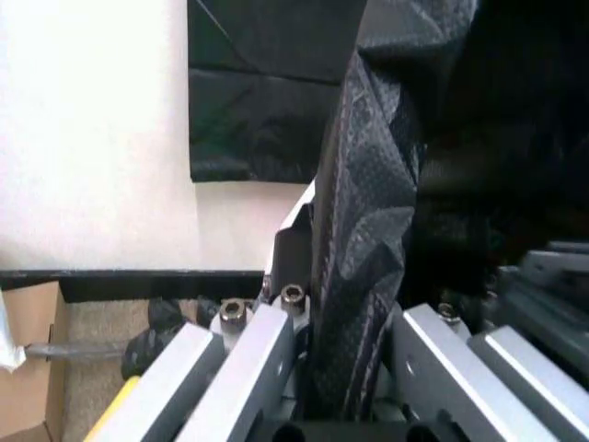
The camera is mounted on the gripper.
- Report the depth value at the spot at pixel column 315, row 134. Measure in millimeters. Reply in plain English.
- The z-distance from the camera to the spot at pixel column 315, row 134 is 434 millimeters.
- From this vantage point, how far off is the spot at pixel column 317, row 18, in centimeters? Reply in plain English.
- In camera coordinates, the spot at pixel column 317, row 18 has a depth of 37.9 centimeters.
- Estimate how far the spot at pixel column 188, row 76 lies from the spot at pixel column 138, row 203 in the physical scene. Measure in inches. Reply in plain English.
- From the spot at pixel column 138, row 203 to the spot at pixel column 188, row 76 it is 7.2 inches.
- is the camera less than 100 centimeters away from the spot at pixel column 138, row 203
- Yes
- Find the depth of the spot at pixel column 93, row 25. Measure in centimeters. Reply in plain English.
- The camera sees the spot at pixel column 93, row 25 at a depth of 34.8 centimeters.
